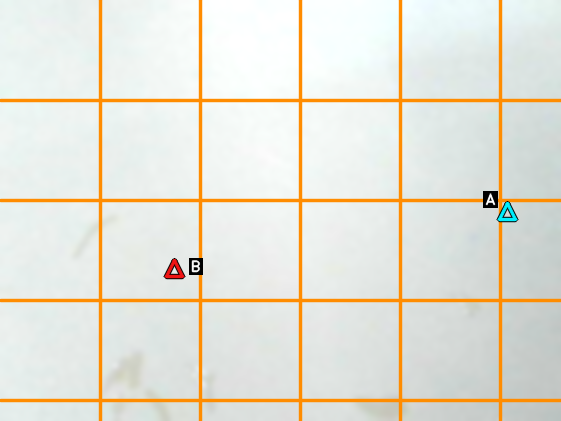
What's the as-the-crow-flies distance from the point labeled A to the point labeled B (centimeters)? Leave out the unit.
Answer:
19.2
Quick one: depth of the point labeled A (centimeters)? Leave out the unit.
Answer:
37.4
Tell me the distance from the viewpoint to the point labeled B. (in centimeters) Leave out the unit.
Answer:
35.6
